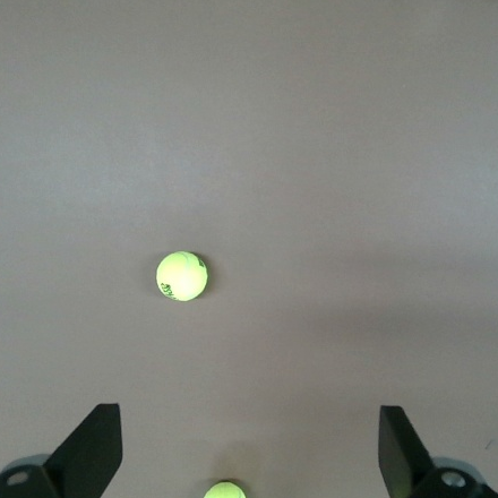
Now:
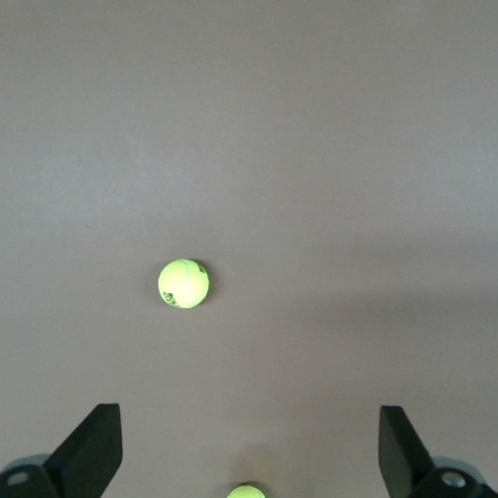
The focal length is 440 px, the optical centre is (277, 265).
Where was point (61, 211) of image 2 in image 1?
[65, 192]
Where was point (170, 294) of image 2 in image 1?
[167, 286]
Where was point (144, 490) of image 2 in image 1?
[124, 479]
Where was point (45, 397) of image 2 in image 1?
[33, 378]
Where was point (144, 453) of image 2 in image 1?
[127, 442]
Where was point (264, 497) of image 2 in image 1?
[243, 495]
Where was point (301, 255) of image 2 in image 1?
[301, 257]
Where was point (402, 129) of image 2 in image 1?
[412, 141]
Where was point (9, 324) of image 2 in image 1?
[3, 301]
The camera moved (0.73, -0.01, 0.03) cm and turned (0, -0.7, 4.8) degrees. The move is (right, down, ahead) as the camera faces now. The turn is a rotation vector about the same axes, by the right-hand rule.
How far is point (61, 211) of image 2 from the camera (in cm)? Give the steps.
Match in image 1: (65, 192)
Lens distortion: small
Without the rotation = (65, 192) rotated by (0, 0.7, -4.8) degrees = (66, 210)
Parallax in x = 66 - 61 = 5 px, too small to triangulate
Estimated depth ≈ 63.2 cm
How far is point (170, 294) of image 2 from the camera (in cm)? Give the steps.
Match in image 1: (167, 286)
Lens distortion: small
Without the rotation = (167, 286) rotated by (0, 0.7, -4.8) degrees = (175, 295)
Parallax in x = 175 - 170 = 5 px, too small to triangulate
Estimated depth ≈ 60.0 cm
